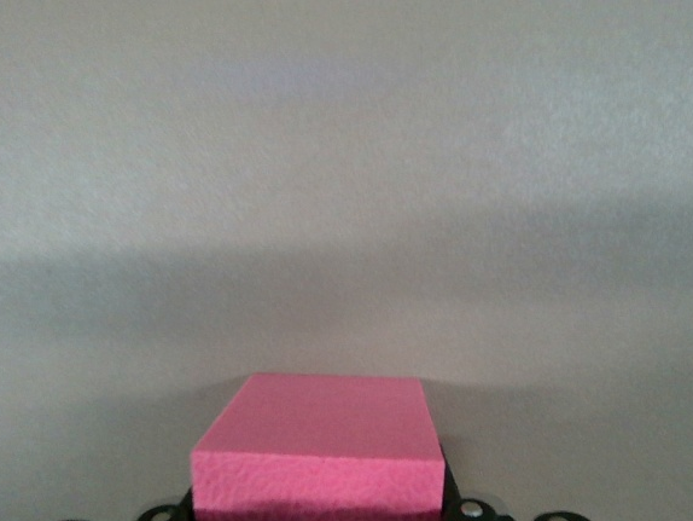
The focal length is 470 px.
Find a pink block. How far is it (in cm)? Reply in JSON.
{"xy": [319, 470], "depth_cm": 11.3}
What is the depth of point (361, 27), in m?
0.148
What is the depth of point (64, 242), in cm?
16.1
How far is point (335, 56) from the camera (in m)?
0.150
